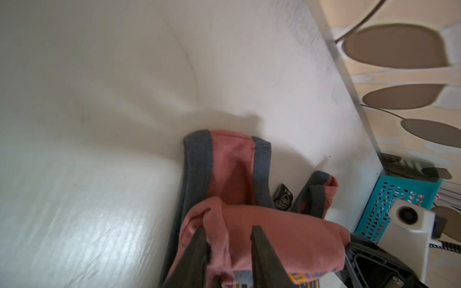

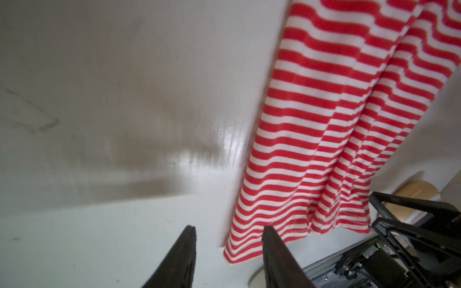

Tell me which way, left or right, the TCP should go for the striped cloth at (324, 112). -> right
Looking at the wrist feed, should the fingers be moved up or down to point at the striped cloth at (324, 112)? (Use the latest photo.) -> up
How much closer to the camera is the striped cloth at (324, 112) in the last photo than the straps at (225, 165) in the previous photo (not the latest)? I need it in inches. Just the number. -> 1.1
